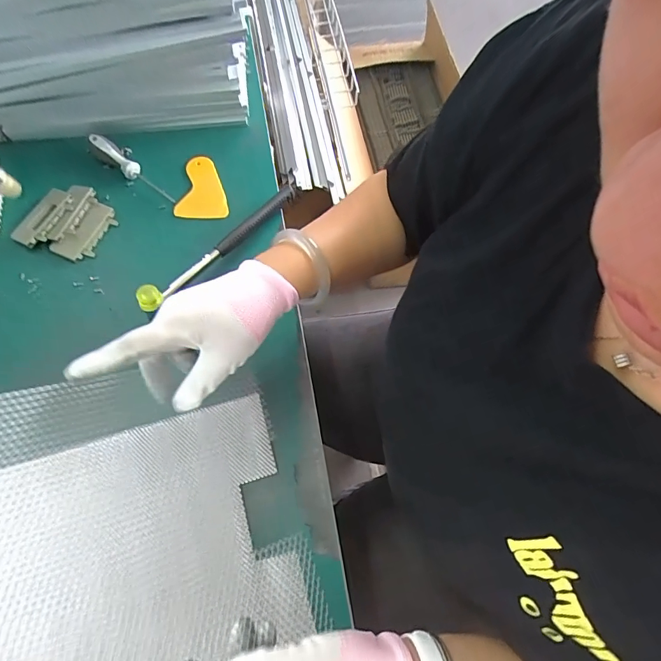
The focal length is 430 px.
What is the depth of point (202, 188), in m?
0.591
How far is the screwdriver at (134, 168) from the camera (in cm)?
58.8
